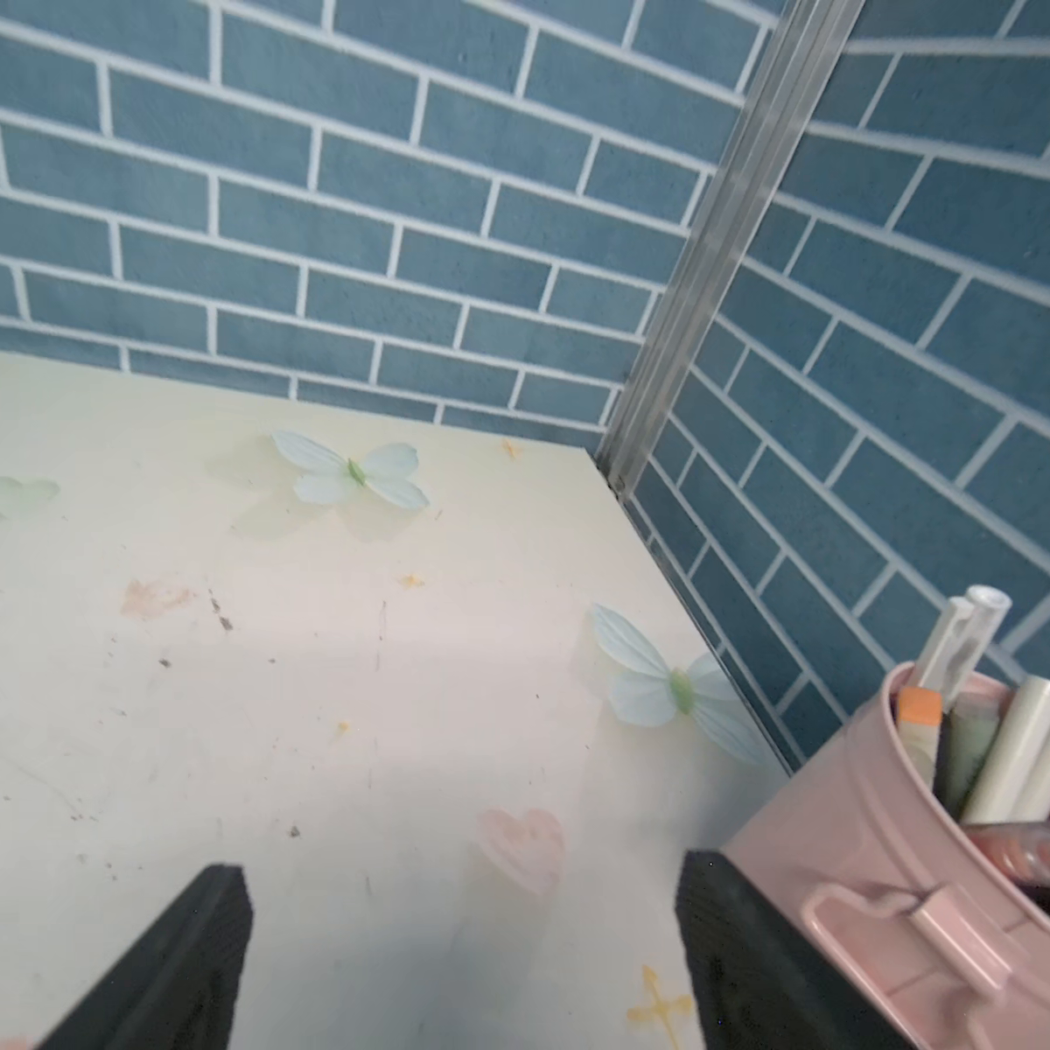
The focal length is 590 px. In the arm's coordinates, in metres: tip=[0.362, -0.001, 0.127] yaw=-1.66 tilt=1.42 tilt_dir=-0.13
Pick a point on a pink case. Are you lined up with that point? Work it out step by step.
Pink case: at (856, 850)
Where the gripper would land if lowered straight down: below the picture
Gap right in the picture ≈ 0.127 m
Gap up in the picture ≈ 0.039 m
Picture right, in the arm's axes = (cos(yaw), sin(yaw)) = (cos(-1.66), sin(-1.66)) = (-0.089, -0.996)
Picture up, in the arm's axes = (-sin(yaw), cos(yaw)) = (0.996, -0.089)
Move = gap right · picture right + gap up · picture up = 0.127 · (-0.089, -0.996) + 0.039 · (0.996, -0.089) = (0.028, -0.130) m
New position = tip + move = (0.362, -0.001) + (0.028, -0.130) = (0.390, -0.131) m
Distance to move = √(0.028² + (-0.130)²) = 0.133 m
Lined up (within 0.02 m)? 0.133 ≥ 0.02, so no
